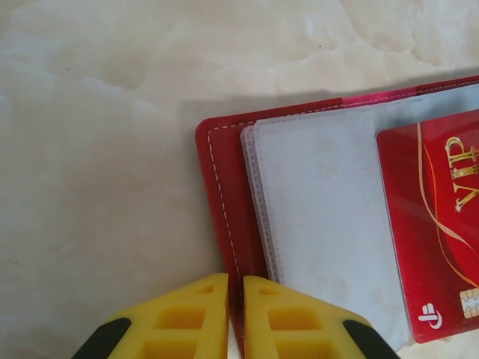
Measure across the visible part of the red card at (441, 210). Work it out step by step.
True size: about 8.4 cm
Edges: (426, 121), (463, 331)
Size in the image = sqrt((463 - 426)^2 + (331 - 121)^2) = 213 px
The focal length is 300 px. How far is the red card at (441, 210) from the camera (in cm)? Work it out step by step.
Depth = focal length * true size / size in the image = 300 * 8.4 / 213 = 11.8 cm
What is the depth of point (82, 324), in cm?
8.0
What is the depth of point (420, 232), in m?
0.111
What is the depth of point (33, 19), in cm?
7.6
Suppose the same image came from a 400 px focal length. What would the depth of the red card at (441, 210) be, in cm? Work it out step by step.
Depth = focal length * true size / size in the image = 400 * 8.4 / 213 = 15.8 cm
